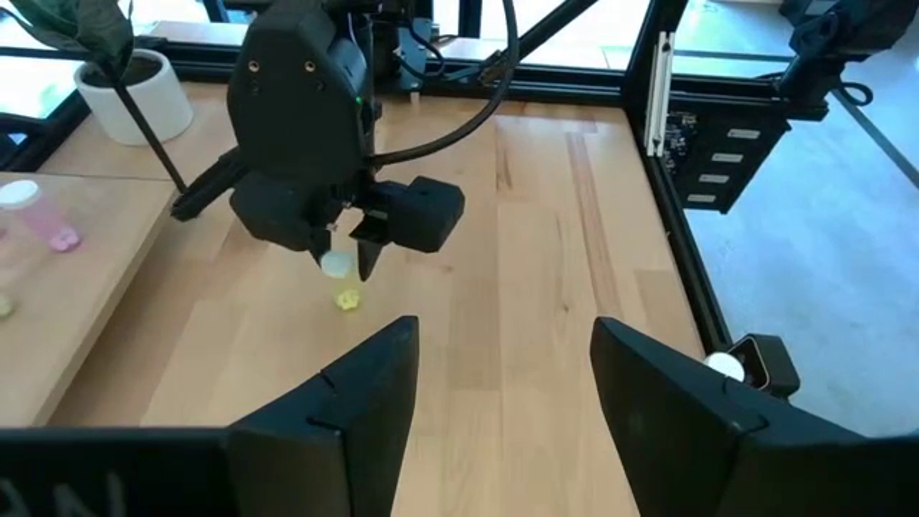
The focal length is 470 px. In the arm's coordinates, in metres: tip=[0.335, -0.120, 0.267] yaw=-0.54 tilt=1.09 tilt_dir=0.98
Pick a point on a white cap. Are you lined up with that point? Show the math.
White cap: pixel (20, 193)
Spot straight below the gripper: below the image
Gap right in the image ≈ -0.338 m
Gap up in the image ≈ 0.217 m
Image right, in the arm's axes = (cos(yaw), sin(yaw)) = (cos(-0.54), sin(-0.54)) = (0.858, -0.514)
Image up, in the arm's axes = (-sin(yaw), cos(yaw)) = (0.514, 0.858)
Move = gap right · image right + gap up · image up = -0.338 · (0.858, -0.514) + 0.217 · (0.514, 0.858) = (-0.178, 0.360) m
Target = tip + move = (0.335, -0.120) + (-0.178, 0.360) = (0.157, 0.240) m
Length of the move = √((-0.178)² + 0.360²) = 0.402 m
Lined up (within 0.02 m)? 0.402 ≥ 0.02, so no
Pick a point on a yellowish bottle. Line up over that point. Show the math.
Yellowish bottle: pixel (342, 270)
Spot straight below the gripper: below the image
Gap right in the image ≈ -0.095 m
Gap up in the image ≈ 0.199 m
Image right, in the arm's axes = (cos(yaw), sin(yaw)) = (cos(-0.54), sin(-0.54)) = (0.858, -0.514)
Image up, in the arm's axes = (-sin(yaw), cos(yaw)) = (0.514, 0.858)
Move = gap right · image right + gap up · image up = -0.095 · (0.858, -0.514) + 0.199 · (0.514, 0.858) = (0.021, 0.220) m
Target = tip + move = (0.335, -0.120) + (0.021, 0.220) = (0.356, 0.100) m
Length of the move = √(0.021² + 0.220²) = 0.221 m
Lined up to begin with (within 0.02 m)? 0.221 ≥ 0.02, so no
